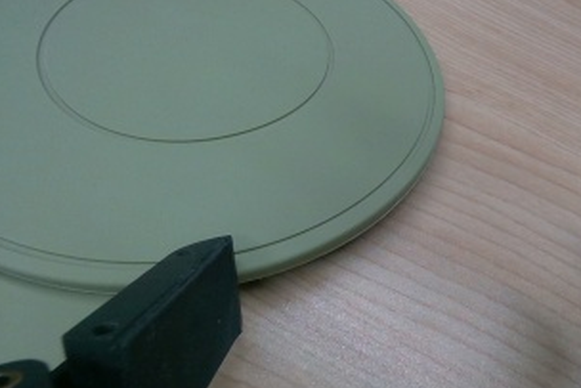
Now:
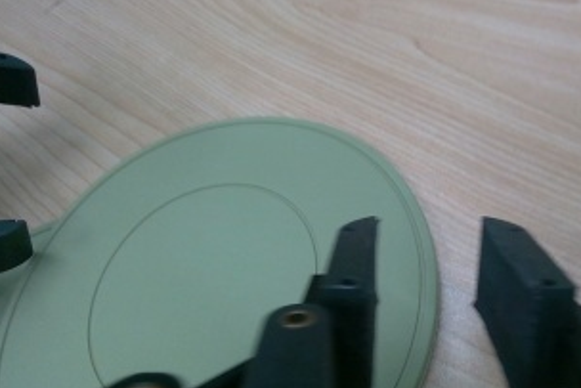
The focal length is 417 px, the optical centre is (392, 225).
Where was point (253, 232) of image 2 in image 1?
[253, 17]
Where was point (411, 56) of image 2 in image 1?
out of view
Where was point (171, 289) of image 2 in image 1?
[152, 52]
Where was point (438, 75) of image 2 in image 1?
out of view
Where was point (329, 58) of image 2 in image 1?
out of view
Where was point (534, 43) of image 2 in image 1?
out of view
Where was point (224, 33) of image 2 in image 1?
out of view
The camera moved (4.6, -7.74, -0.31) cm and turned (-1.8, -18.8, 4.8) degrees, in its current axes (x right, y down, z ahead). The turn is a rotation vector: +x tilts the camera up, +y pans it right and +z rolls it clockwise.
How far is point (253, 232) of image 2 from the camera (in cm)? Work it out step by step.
Match in image 1: (253, 17)
Lens distortion: small
With the camera's turn undone = (253, 17) rotated by (1.8, 18.8, -4.8) degrees = (377, 19)
Parallax in y = 19 − 232 = -213 px
Pixels from centre = 19 − 225 = -206 px
Depth = (focal length × move down − pixels from centre × move ahead) / parallax = (417 × (-7.74) − (-206) × (-0.31)) / (-213) = (-3227.58 − 63.86) / (-213) = -3291.44 / (-213) = 15.5 cm
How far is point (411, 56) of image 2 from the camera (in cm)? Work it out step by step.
Match in image 1: out of view, so can't triangulate
Depth by eye ≈ 19.3 cm
